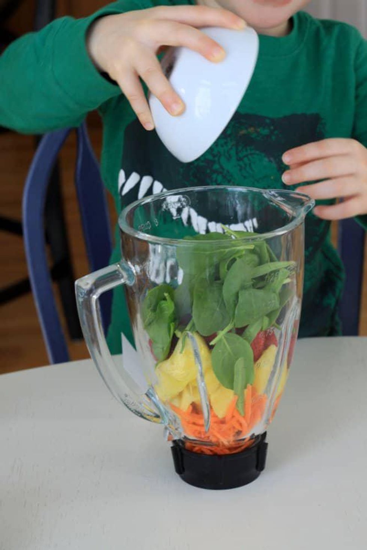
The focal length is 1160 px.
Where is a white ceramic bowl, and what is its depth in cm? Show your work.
Position in the image: (205, 91)
Edge pixels: (170, 151), (247, 27)
Apparent size = sqrt((247 - 170)^2 + (151 - 27)^2) = 146 px
Physical size ≈ 11.5 cm
Distance = focal length * physical size / apparent size = 1160 * 11.5 / 146 = 91.4 cm
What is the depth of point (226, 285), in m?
0.827
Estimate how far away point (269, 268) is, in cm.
83.9
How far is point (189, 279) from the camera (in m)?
0.835
